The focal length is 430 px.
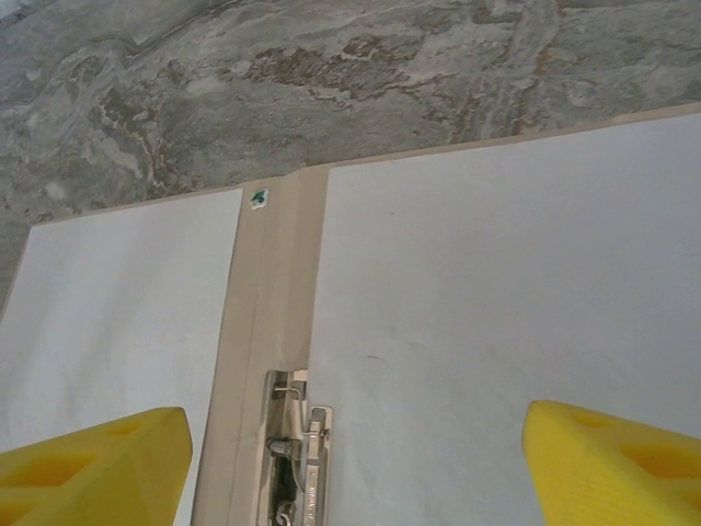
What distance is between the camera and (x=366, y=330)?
0.621ft

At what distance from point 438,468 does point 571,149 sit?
0.14 metres

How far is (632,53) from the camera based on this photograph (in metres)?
0.18

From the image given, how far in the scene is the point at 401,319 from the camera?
0.18 metres

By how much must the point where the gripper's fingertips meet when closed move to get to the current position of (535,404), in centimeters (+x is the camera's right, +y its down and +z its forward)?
(3.7, -0.6, -0.5)

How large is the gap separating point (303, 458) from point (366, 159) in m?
0.14

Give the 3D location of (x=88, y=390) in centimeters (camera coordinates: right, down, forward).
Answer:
(-15.6, 7.5, 25.1)

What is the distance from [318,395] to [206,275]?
0.321ft

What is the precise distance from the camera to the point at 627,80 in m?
0.17

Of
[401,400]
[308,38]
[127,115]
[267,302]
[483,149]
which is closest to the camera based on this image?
[401,400]

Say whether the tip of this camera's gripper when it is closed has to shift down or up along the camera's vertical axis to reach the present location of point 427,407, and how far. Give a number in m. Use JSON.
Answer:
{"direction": "down", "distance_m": 0.021}

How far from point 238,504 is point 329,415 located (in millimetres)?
58

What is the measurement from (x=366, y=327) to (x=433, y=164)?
0.269 feet

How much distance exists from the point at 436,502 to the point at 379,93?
7.67 inches

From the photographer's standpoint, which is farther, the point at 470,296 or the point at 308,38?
the point at 308,38

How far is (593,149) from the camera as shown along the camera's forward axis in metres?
0.17

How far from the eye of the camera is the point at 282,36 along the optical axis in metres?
0.28

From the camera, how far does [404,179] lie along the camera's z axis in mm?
206

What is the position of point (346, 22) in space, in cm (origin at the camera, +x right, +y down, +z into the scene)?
(-0.3, -14.7, 25.9)

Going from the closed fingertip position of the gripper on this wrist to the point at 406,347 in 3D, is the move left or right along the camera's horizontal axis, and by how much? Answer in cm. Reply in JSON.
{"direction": "right", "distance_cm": 2.2}

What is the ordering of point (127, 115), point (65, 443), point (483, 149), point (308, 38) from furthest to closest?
1. point (127, 115)
2. point (308, 38)
3. point (483, 149)
4. point (65, 443)

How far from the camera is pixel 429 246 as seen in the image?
189 mm

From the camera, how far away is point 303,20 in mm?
277

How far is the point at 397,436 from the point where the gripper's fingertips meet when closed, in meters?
0.09

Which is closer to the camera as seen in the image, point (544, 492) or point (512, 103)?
point (544, 492)

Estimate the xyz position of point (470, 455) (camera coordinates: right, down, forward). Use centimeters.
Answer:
(4.4, 7.0, 15.6)

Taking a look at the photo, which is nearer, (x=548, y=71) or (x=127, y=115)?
(x=548, y=71)
